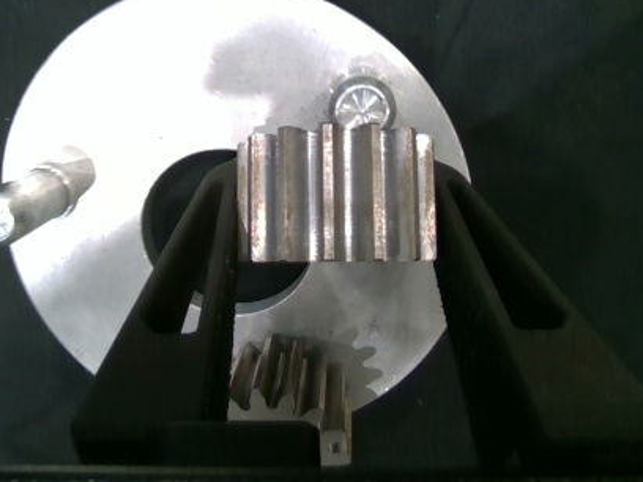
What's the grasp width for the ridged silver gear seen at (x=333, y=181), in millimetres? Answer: Just about 27 mm.
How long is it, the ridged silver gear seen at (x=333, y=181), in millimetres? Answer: It measures roughly 38 mm.
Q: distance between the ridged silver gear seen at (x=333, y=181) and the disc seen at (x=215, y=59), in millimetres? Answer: Around 55 mm.
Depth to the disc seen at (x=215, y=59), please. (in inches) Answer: That's 5.3 in.
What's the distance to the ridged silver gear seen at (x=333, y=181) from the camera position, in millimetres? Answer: Around 101 mm.
